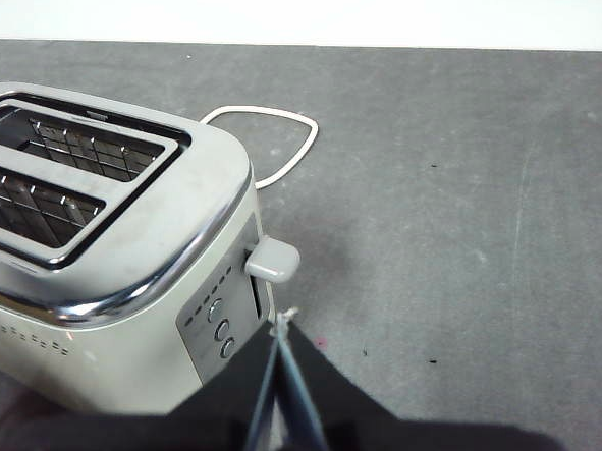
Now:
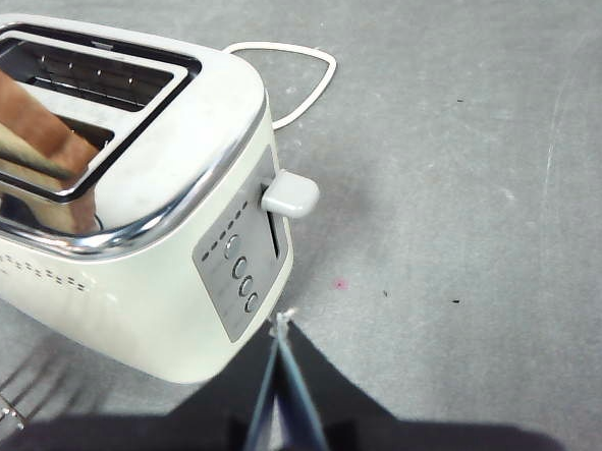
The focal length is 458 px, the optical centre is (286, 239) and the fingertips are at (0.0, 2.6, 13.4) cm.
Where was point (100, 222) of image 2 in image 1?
[88, 290]
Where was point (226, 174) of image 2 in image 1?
[212, 242]
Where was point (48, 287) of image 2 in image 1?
[31, 350]
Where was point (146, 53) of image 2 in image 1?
[138, 125]
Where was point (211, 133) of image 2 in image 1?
[198, 204]
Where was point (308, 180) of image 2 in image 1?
[289, 246]
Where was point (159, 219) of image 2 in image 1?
[146, 287]
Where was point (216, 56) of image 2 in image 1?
[205, 130]
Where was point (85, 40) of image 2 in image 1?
[80, 110]
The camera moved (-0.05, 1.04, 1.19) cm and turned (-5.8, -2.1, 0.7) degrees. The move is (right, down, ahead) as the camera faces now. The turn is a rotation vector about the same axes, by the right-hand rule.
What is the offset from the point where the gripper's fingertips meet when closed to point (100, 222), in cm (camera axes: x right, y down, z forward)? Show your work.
Same point in image 1: (88, 290)
Lens distortion: small
Corrected for the turn = (88, 290) rotated by (5.8, 2.1, -0.7) degrees = (109, 245)
Disparity in y = 245 - 222 = 23 px
Pixels from centre = 245 - 239 = 6 px
Depth = (focal length · move down - pixels from centre · move ahead) / disparity = (458 · 1.04 - 6 · 1.19) / 23 = (476.32 - 7.14) / 23 = 469.18 / 23 = 20.4 cm
Right of the camera = (x - centre x) · depth / focal length = (100 - 286) · 20.4 / 458 = -8.3 cm
Down from the camera = (y - centre y) · depth / focal length = (222 - 239) · 20.4 / 458 = -0.8 cm
Offset = (right, down, depth) - fingertips = (-8.3, -0.8, 20.4) - (0.0, 2.6, 13.4) = (-8.3, -3.4, 7.0) cm
Between the fingers? no
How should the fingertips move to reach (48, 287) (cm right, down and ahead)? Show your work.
Same point in image 1: (31, 350)
Lens distortion: small
Corrected for the turn = (31, 350) rotated by (5.8, 2.1, -0.7) degrees = (58, 303)
Disparity in y = 303 - 287 = 16 px
Pixels from centre = 303 - 239 = 64 px
Depth = (focal length · move down - pixels from centre · move ahead) / disparity = (458 · 1.04 - 64 · 1.19) / 16 = (476.32 - 76.16) / 16 = 400.16 / 16 = 25.0 cm
Right of the camera = (x - centre x) · depth / focal length = (48 - 286) · 25.0 / 458 = -13.0 cm
Down from the camera = (y - centre y) · depth / focal length = (287 - 239) · 25.0 / 458 = 2.6 cm
Offset = (right, down, depth) - fingertips = (-13.0, 2.6, 25.0) - (0.0, 2.6, 13.4) = (-13.0, 0.0, 11.6) cm
Between the fingers? no
